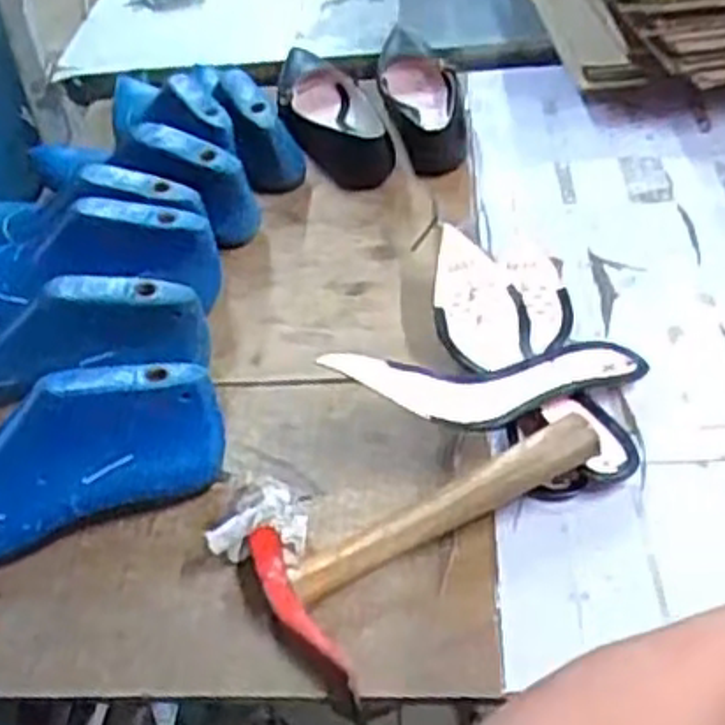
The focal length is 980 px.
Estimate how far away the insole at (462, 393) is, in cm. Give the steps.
Edges: (324, 368), (637, 353)
Physical span ≈ 21.3 cm
Span in the image = √((637 − 324)² + (368 − 353)²) = 313 px
Depth = focal length × physical span ÷ span in the image = 980 × 21.3 ÷ 313 = 66.7 cm
